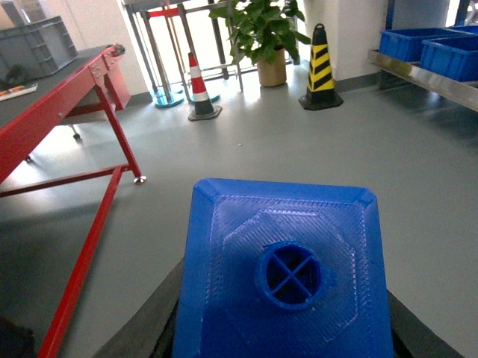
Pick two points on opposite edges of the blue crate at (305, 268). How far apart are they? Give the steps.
Physical size ~ 4.4 cm
Edges: (184, 268), (383, 268)
Size in pixels = 383 - 184 = 199 px
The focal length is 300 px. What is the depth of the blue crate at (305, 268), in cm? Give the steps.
Distance = focal length * physical size / size in pixels = 300 * 4.4 / 199 = 6.6 cm
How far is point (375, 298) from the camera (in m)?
0.064
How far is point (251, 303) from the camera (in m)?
0.063
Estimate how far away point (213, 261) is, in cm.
6.4
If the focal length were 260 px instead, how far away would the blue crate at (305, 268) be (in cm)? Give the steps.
Distance = focal length * physical size / size in pixels = 260 * 4.4 / 199 = 5.7 cm
